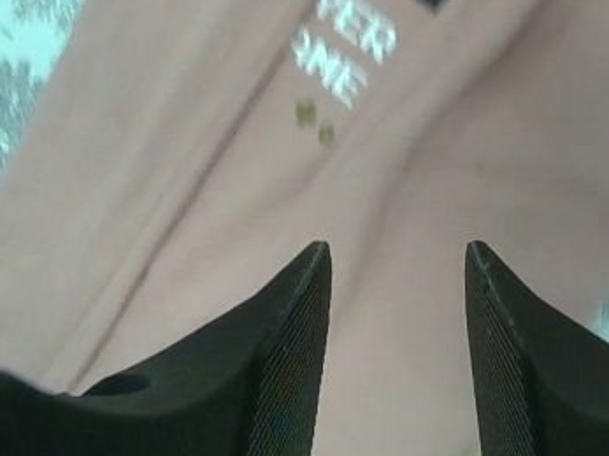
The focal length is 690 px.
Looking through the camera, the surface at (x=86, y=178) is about 0.33 m away.
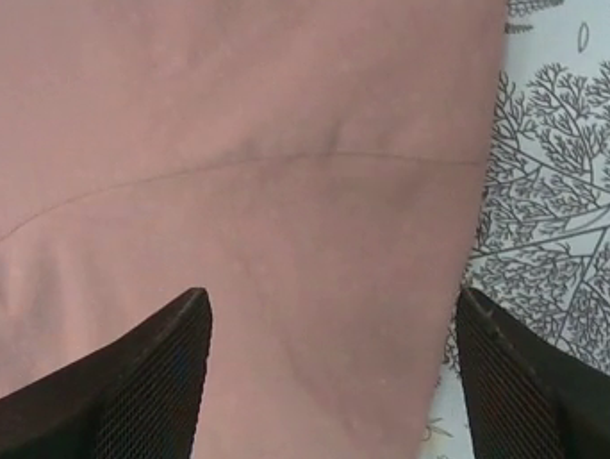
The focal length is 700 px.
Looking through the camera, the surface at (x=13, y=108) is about 0.24 m away.
